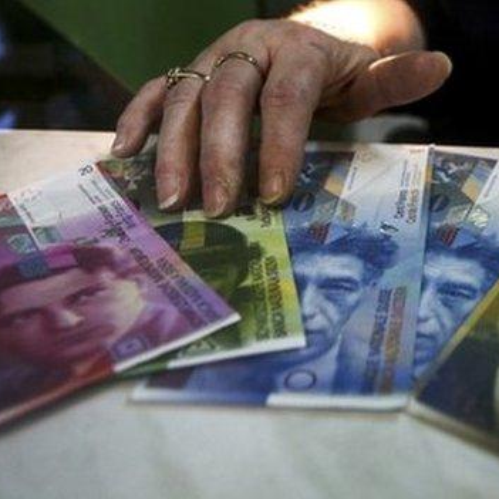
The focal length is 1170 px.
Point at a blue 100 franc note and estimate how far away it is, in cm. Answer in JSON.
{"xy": [336, 290], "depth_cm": 35.1}
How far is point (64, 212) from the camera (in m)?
0.385
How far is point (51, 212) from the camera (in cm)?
38.5
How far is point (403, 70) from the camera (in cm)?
43.8
